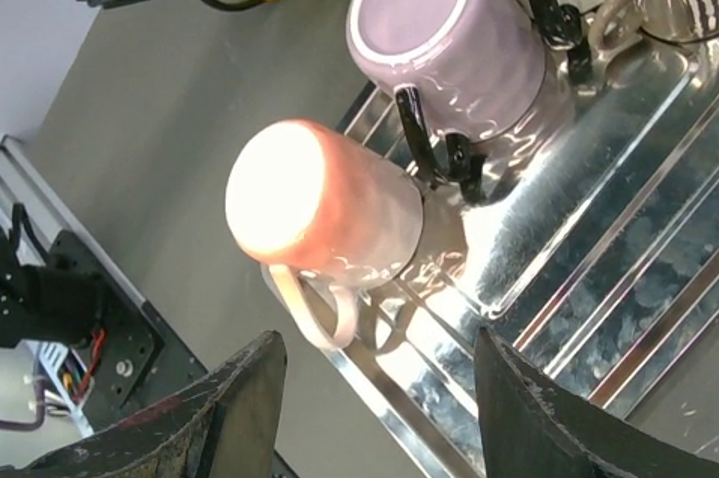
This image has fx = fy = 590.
Measuring sideways from the metal tray near (640,196), which edge of the frame, left or right, could a ruler reach in the shortest distance?
[A] right
[B] left
A
Measured horizontally, which side edge of the photo is a shorter distance from the metal tray near (640,196): right or left?
[A] right
[B] left
A
